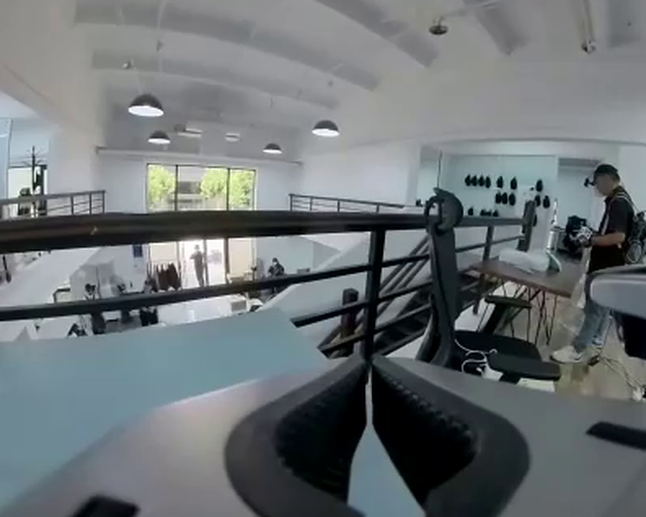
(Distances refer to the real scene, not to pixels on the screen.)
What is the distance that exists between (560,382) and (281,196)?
268.36 inches

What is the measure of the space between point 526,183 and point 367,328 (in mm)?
5081

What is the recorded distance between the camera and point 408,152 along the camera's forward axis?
427.2cm

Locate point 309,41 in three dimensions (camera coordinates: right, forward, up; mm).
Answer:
(-365, 3285, 3601)

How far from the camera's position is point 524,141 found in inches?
98.38

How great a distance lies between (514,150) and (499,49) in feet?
7.488

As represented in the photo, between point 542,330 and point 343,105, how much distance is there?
601.3 centimetres

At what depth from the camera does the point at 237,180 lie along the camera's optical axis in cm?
638.8

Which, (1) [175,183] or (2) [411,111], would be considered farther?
(1) [175,183]

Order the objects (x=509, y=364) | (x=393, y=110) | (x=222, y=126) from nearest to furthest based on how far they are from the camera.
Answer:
(x=509, y=364) < (x=393, y=110) < (x=222, y=126)

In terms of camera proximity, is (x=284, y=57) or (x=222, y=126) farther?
(x=222, y=126)

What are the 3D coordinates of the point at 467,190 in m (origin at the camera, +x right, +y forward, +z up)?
(3.295, 4.909, 1.573)

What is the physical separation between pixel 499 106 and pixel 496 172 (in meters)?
2.081

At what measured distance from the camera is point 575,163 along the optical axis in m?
3.111

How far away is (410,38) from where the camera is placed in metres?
2.761

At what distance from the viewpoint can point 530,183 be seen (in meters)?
3.752

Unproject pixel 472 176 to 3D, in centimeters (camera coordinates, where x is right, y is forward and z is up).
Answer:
(336.6, 476.7, 185.8)

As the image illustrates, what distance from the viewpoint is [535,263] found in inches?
48.18

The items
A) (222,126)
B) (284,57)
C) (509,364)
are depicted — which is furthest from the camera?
(222,126)

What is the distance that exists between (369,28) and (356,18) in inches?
10.12

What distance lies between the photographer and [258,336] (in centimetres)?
58.1

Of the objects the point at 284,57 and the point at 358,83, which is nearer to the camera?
the point at 284,57

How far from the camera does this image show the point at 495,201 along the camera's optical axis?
4442mm
